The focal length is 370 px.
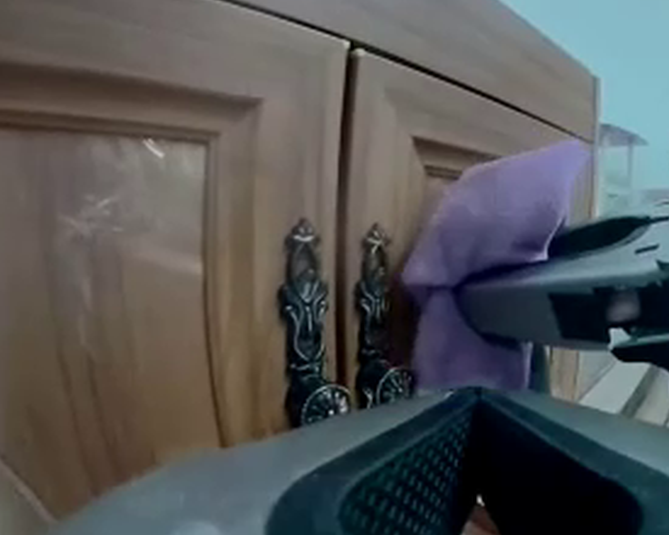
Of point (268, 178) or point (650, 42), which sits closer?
point (268, 178)

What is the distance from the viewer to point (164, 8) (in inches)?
4.32

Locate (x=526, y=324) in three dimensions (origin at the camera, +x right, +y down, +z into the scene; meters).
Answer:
(0.076, 0.026, 0.135)

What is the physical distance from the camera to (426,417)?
9.3cm

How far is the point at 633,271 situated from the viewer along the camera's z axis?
0.294ft

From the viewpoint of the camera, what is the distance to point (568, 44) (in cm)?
23.4

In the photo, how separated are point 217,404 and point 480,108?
20.1 centimetres

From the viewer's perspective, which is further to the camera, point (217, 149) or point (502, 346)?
point (502, 346)

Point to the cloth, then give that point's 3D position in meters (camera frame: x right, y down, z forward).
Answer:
[499, 254], at (0.069, -0.005, 0.145)

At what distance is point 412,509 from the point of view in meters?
0.081

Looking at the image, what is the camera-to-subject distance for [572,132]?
10.00 inches

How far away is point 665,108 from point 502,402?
244.4cm

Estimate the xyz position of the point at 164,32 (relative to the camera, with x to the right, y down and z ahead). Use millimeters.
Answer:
(-63, -75, 112)

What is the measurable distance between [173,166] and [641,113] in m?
2.478

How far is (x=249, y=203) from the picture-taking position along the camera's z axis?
141 millimetres

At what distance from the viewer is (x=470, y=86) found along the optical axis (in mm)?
184

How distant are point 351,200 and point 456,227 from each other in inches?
1.86

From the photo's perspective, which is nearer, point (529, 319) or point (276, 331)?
point (529, 319)
